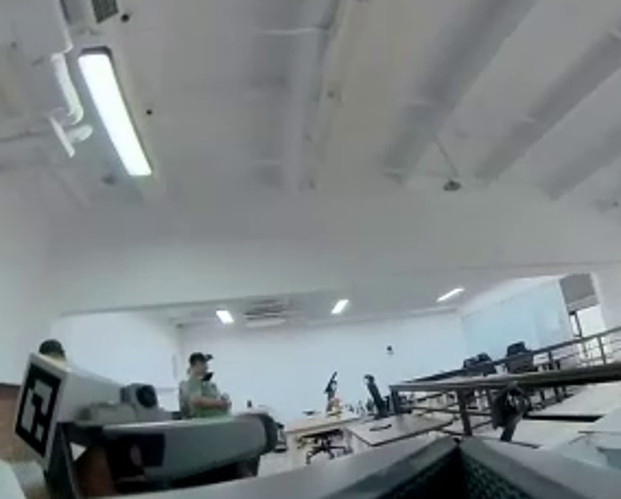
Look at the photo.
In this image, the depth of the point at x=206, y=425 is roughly twenty-two centimetres.
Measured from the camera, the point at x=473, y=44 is two hundred fifty-three centimetres away.
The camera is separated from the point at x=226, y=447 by twenty-two centimetres.
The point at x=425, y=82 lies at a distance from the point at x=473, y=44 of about sixty centimetres.
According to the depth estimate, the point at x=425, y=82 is three hundred one centimetres from the camera.
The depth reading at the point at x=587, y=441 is thirty-eight centimetres.
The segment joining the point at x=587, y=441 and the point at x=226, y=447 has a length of fifty-eight centimetres.
